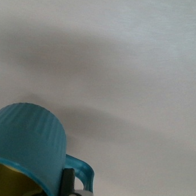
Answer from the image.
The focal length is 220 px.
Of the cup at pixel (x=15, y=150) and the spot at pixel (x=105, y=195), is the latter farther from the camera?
Yes
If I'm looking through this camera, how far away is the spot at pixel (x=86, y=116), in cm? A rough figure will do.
Its depth is about 25 centimetres.
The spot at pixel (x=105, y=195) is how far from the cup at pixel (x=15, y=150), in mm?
Around 190 millimetres, point to point.
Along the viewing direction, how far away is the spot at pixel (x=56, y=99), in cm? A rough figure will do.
24 centimetres, roughly.
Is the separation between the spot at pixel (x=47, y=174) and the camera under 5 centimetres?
No
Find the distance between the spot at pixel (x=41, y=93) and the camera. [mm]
That's 240 millimetres.
